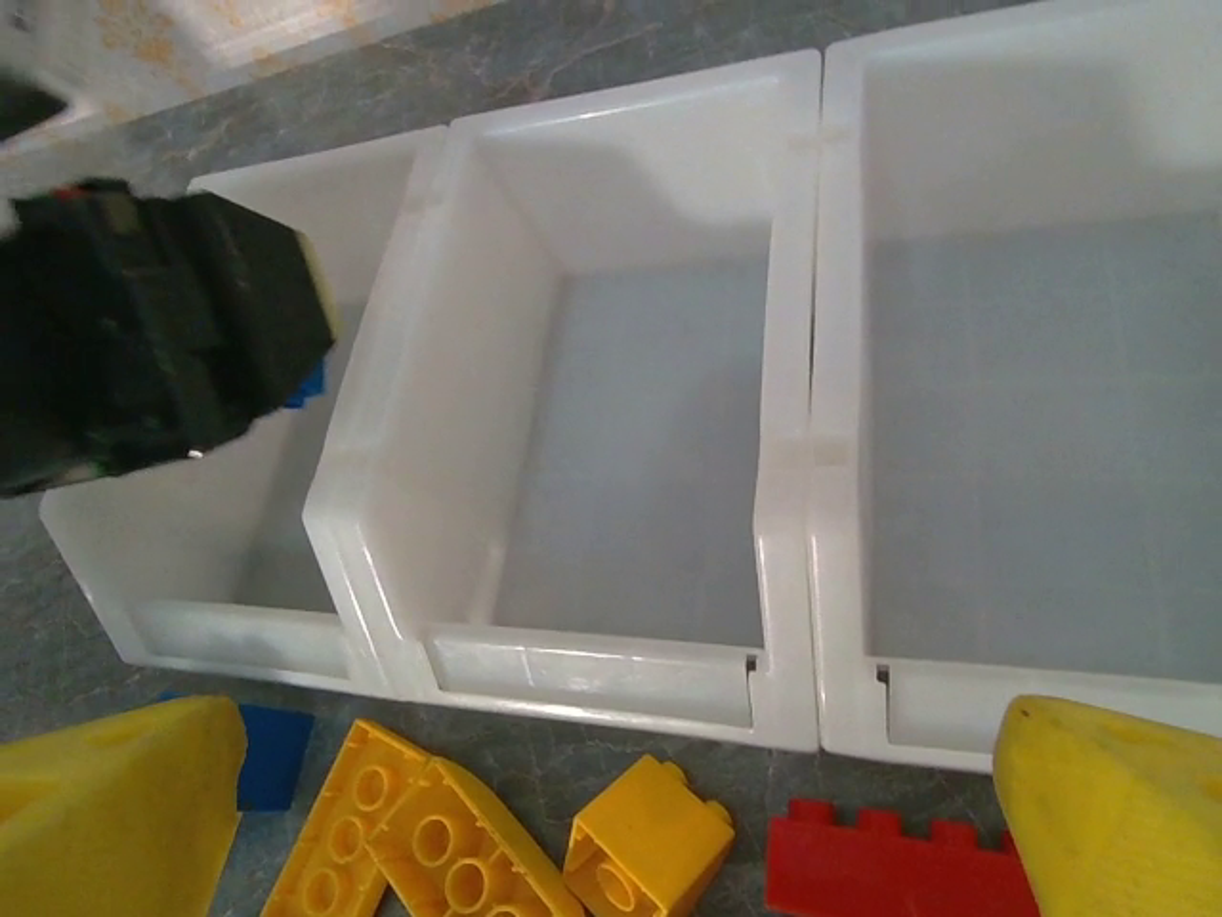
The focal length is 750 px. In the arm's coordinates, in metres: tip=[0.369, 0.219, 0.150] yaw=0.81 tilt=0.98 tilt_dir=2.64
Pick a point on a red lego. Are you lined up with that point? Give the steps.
Red lego: at (888, 864)
Spot straight below the gripper: (796, 788)
Gap right in the image ≈ 0.023 m
Gap up in the image ≈ -0.017 m
Image right, in the arm's axes = (cos(yaw), sin(yaw)) = (cos(0.81), sin(0.81)) = (0.689, 0.724)
Image up, in the arm's axes = (-sin(yaw), cos(yaw)) = (-0.724, 0.689)
Move = gap right × image right + gap up × image up = 0.023 × (0.689, 0.724) + (-0.017) × (-0.724, 0.689) = (0.028, 0.005) m
Target = tip + move = (0.369, 0.219) + (0.028, 0.005) = (0.397, 0.224) m
Length of the move = √(0.028² + 0.005²) = 0.028 m
Lined up (within 0.02 m)? 0.028 ≥ 0.02, so no
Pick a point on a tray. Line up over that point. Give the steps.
Tray: at (814, 459)
Spot straight below the gripper: (796, 788)
Gap right in the image ≈ 0.023 m
Gap up in the image ≈ 0.060 m
Image right, in the arm's axes = (cos(yaw), sin(yaw)) = (cos(0.81), sin(0.81)) = (0.689, 0.724)
Image up, in the arm's axes = (-sin(yaw), cos(yaw)) = (-0.724, 0.689)
Move = gap right × image right + gap up × image up = 0.023 × (0.689, 0.724) + 0.060 × (-0.724, 0.689) = (-0.028, 0.058) m
Target = tip + move = (0.369, 0.219) + (-0.028, 0.058) = (0.341, 0.277) m
Length of the move = √((-0.028)² + 0.058²) = 0.064 m
Already lined up (within 0.02 m)? 0.064 ≥ 0.02, so no
